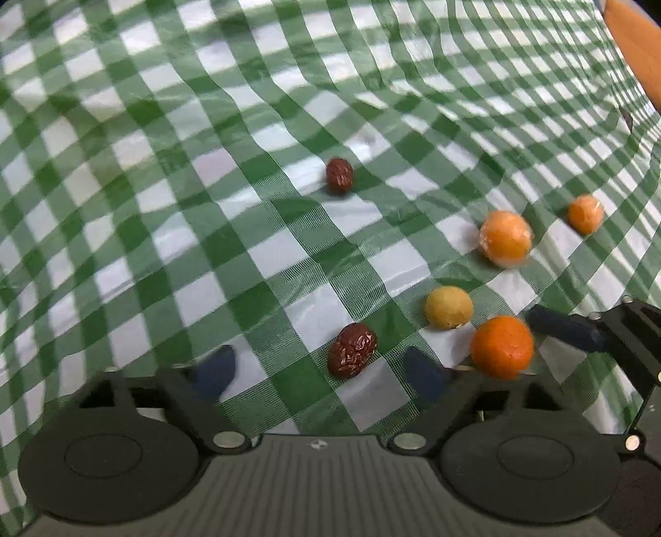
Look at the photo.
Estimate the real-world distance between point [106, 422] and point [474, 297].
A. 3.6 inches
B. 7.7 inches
B
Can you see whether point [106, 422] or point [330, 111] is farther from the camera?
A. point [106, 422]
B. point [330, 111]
B
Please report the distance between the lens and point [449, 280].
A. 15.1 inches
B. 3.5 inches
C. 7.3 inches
C
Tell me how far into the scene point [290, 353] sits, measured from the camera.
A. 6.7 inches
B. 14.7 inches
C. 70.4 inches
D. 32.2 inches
A
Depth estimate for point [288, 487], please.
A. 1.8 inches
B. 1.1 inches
A
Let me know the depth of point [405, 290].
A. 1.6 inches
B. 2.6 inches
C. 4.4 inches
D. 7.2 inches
D
